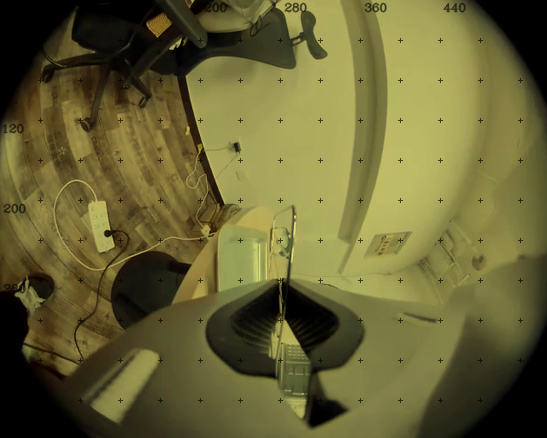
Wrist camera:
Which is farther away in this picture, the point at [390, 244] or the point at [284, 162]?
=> point at [390, 244]
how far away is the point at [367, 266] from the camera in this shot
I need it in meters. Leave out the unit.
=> 1.49
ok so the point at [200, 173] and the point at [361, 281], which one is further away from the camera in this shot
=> point at [361, 281]
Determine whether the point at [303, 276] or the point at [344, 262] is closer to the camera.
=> point at [344, 262]
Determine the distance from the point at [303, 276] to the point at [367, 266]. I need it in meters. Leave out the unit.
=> 0.92
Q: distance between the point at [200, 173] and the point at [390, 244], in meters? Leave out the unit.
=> 2.20
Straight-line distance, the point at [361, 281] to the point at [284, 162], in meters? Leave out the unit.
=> 1.87
